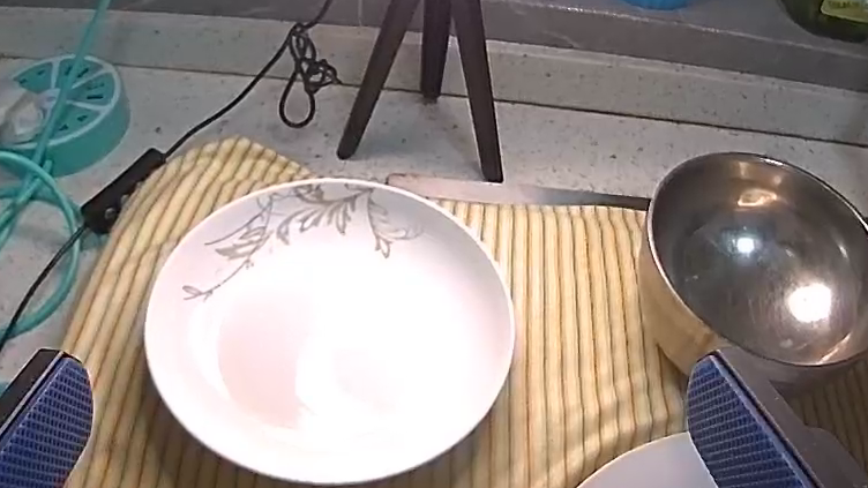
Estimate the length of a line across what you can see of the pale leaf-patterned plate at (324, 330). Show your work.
Actual size ≈ 18.1 cm
Edge pixels: (144, 331), (514, 331)
Size in pixels = 514 − 144 = 370 px
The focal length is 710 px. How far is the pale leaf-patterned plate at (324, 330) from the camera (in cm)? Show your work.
Depth = focal length × actual size / size in pixels = 710 × 18.1 / 370 = 34.7 cm
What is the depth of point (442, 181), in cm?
49.3
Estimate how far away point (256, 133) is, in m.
0.526
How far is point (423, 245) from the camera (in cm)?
39.2
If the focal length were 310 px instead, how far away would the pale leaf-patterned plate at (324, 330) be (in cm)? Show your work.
Depth = focal length × actual size / size in pixels = 310 × 18.1 / 370 = 15.2 cm
